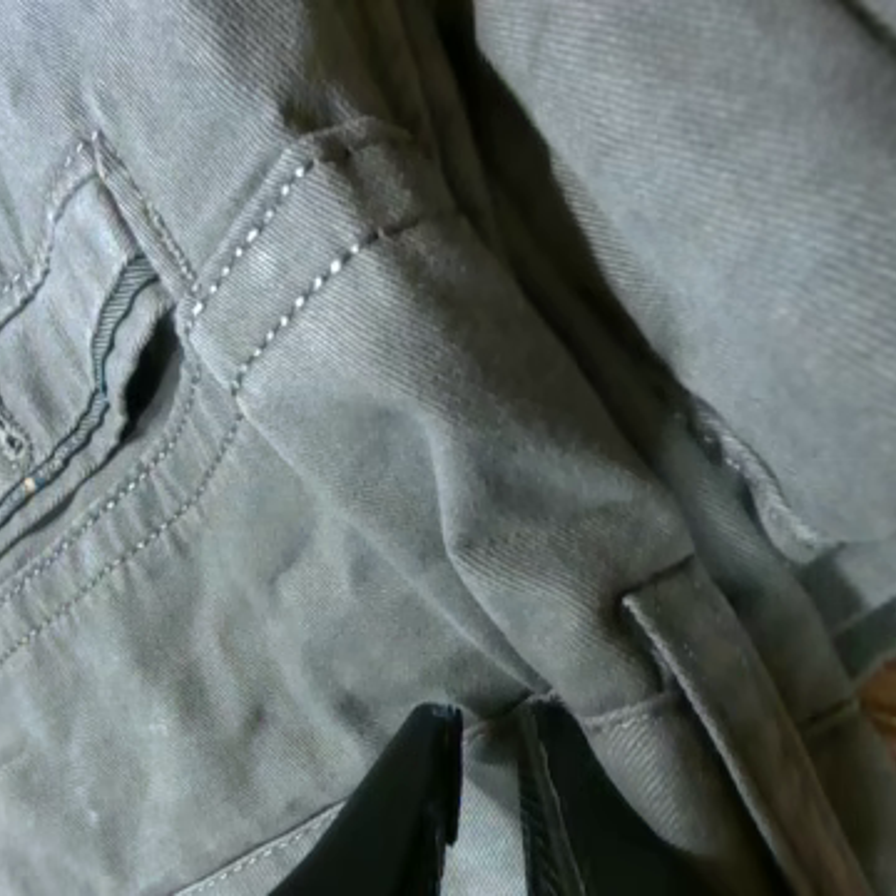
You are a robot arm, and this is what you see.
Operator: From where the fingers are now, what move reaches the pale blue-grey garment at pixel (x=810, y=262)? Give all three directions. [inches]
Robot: right 1.2 inches, up 2.2 inches and forward 0.1 inches
